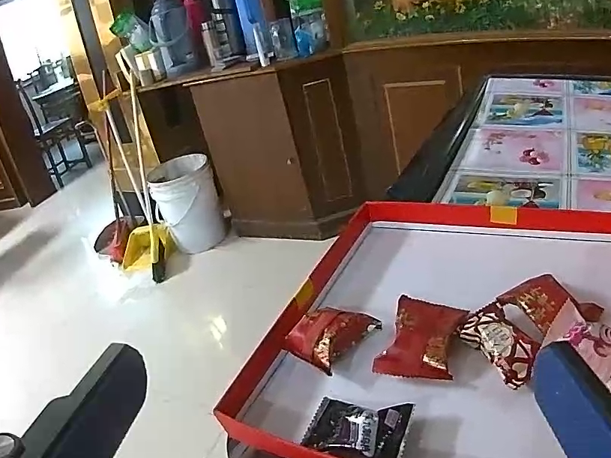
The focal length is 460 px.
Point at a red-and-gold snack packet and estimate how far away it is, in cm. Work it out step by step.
Location: (330, 332)
Edges: (311, 312), (346, 350)
Span in the image = √((346 − 311)² + (350 − 312)²) = 52 px
Physical span ≈ 3.6 cm
Distance from the camera = focal length × physical span ÷ span in the image = 460 × 3.6 ÷ 52 = 31.8 cm
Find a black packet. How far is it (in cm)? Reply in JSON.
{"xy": [356, 428], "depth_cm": 24.5}
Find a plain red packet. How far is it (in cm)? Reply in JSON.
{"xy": [420, 336], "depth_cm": 28.9}
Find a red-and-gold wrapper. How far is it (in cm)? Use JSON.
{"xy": [541, 300], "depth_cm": 28.9}
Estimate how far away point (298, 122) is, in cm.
167.0
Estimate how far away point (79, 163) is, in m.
3.607
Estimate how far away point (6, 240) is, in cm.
264.1
